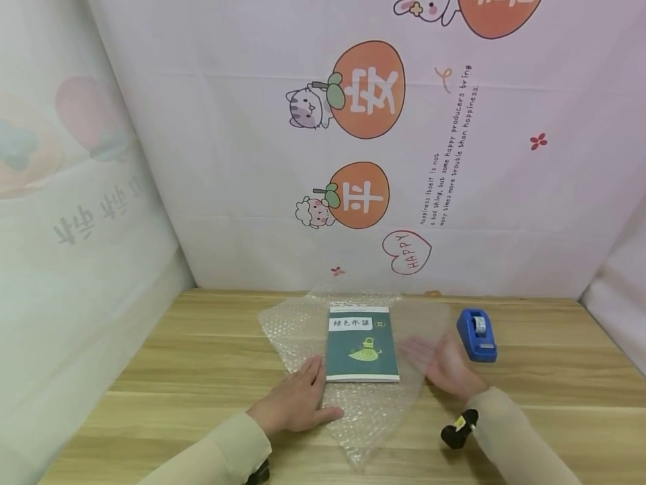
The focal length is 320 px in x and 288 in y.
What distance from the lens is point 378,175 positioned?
0.613m

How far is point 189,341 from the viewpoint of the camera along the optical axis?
2.287 feet

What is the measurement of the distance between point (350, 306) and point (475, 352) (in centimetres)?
29.0

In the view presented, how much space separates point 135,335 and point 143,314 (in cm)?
4.8

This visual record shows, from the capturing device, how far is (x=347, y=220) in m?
0.680

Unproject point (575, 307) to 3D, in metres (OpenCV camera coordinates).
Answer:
(0.622, 0.178, 0.739)

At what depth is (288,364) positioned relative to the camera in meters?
0.631

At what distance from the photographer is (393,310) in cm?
74.6

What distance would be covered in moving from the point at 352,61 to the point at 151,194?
1.640 feet

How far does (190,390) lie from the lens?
596mm

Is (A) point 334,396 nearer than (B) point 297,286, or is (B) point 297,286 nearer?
(A) point 334,396

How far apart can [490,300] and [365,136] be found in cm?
54.7

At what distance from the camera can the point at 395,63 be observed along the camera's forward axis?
19.49 inches

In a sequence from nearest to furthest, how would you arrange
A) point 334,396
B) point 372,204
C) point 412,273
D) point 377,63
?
point 377,63 < point 334,396 < point 372,204 < point 412,273

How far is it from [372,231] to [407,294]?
0.228m

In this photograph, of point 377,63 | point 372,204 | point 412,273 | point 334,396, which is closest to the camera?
point 377,63

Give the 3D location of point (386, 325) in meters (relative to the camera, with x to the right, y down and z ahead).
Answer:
(0.144, 0.208, 0.715)

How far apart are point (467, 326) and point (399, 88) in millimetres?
530

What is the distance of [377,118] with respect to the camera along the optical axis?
0.550 meters

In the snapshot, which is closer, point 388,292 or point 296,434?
point 296,434

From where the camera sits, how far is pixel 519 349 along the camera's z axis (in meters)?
0.653

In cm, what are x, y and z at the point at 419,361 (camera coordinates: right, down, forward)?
(18.6, 25.6, 60.4)

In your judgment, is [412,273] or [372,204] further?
[412,273]
